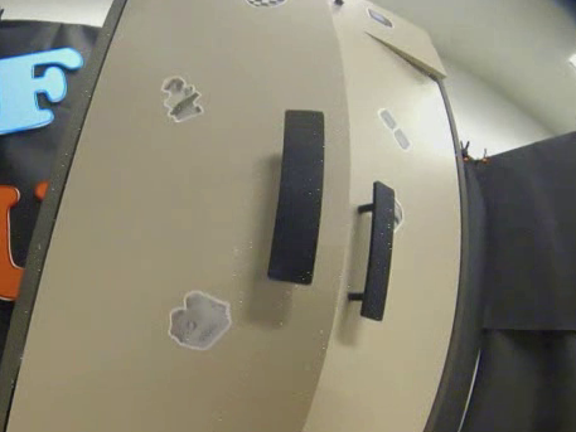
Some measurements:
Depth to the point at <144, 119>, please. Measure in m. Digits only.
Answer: 0.357
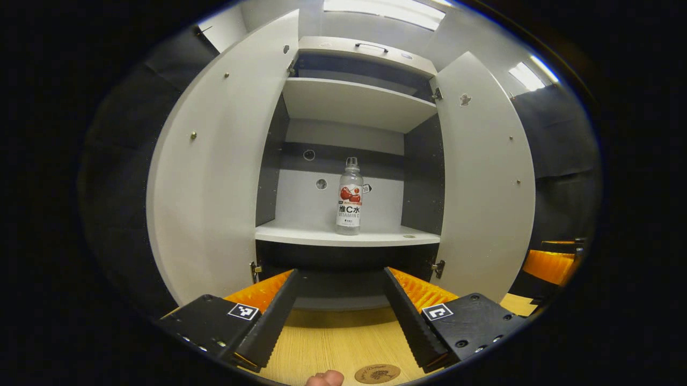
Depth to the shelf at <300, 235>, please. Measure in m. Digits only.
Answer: 0.371
